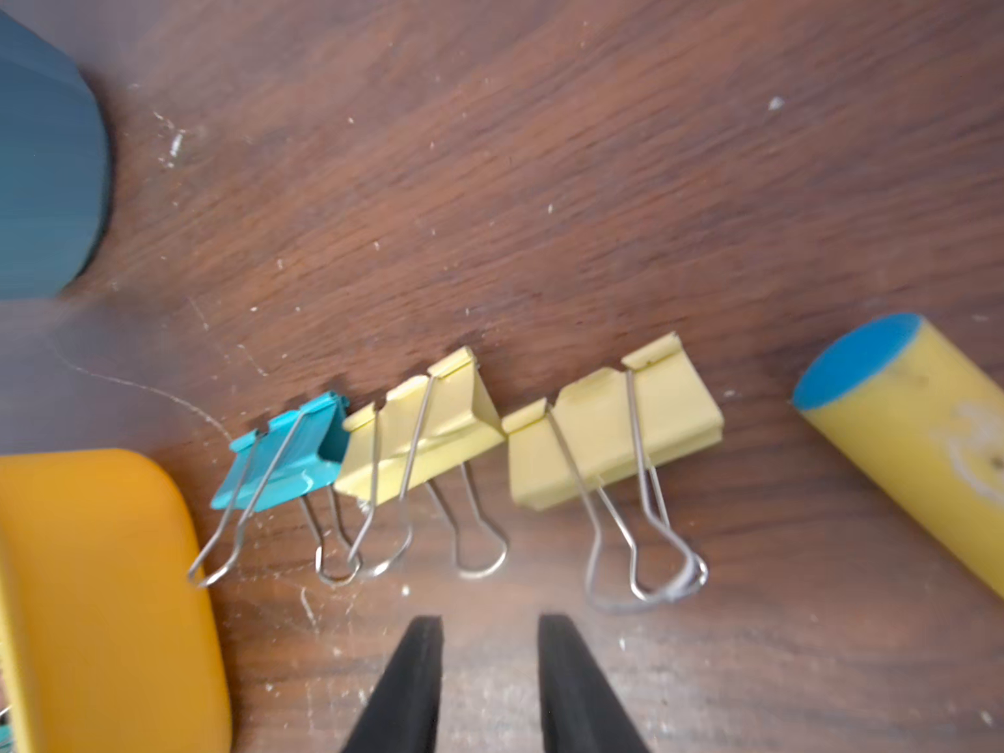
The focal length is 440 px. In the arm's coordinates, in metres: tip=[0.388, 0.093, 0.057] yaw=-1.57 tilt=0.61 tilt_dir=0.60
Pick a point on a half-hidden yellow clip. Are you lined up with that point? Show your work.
Half-hidden yellow clip: at (630, 418)
Spot straight below the gripper: (519, 581)
Error right in the picture: about 0.031 m
Error up in the picture: about 0.046 m
Picture right, in the arm's axes = (cos(yaw), sin(yaw)) = (cos(-1.57), sin(-1.57)) = (0.001, -1.000)
Picture up, in the arm's axes = (-sin(yaw), cos(yaw)) = (1.000, 0.001)
Move = error right * picture right + error up * picture up = 0.031 * (0.001, -1.000) + 0.046 * (1.000, 0.001) = (0.046, -0.031) m
New position = tip + move = (0.388, 0.093) + (0.046, -0.031) = (0.434, 0.062) m
Length of the move = sqrt(0.046^2 + (-0.031)^2) = 0.055 m
Lined up (within 0.02 m)? 0.055 >= 0.02, so no
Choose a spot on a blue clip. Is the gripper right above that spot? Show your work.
Blue clip: at (309, 467)
Spot straight below the gripper: (519, 581)
Error right in the picture: about -0.062 m
Error up in the picture: about 0.030 m
Picture right, in the arm's axes = (cos(yaw), sin(yaw)) = (cos(-1.57), sin(-1.57)) = (0.001, -1.000)
Picture up, in the arm's axes = (-sin(yaw), cos(yaw)) = (1.000, 0.001)
Move = error right * picture right + error up * picture up = -0.062 * (0.001, -1.000) + 0.030 * (1.000, 0.001) = (0.030, 0.062) m
New position = tip + move = (0.388, 0.093) + (0.030, 0.062) = (0.418, 0.155) m
Length of the move = sqrt(0.030^2 + 0.062^2) = 0.069 m
Lined up (within 0.02 m)? 0.069 >= 0.02, so no
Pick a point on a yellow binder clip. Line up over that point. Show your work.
Yellow binder clip: at (434, 427)
Spot straight below the gripper: (519, 581)
Error right in the picture: about -0.020 m
Error up in the picture: about 0.042 m
Picture right, in the arm's axes = (cos(yaw), sin(yaw)) = (cos(-1.57), sin(-1.57)) = (0.001, -1.000)
Picture up, in the arm's axes = (-sin(yaw), cos(yaw)) = (1.000, 0.001)
Move = error right * picture right + error up * picture up = -0.020 * (0.001, -1.000) + 0.042 * (1.000, 0.001) = (0.042, 0.020) m
New position = tip + move = (0.388, 0.093) + (0.042, 0.020) = (0.430, 0.113) m
Length of the move = sqrt(0.042^2 + 0.020^2) = 0.047 m
Lined up already (within 0.02 m)? 0.047 >= 0.02, so no
